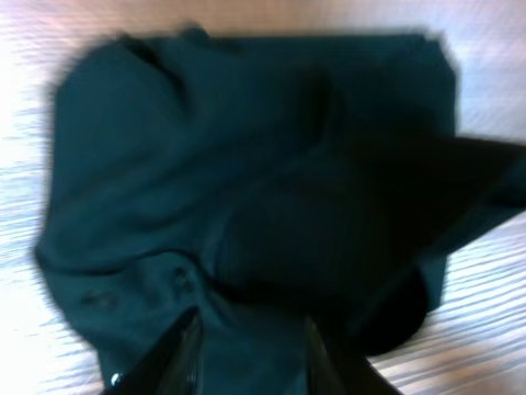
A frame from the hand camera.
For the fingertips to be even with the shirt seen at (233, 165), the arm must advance 13 centimeters.
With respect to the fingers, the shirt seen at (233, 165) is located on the left.
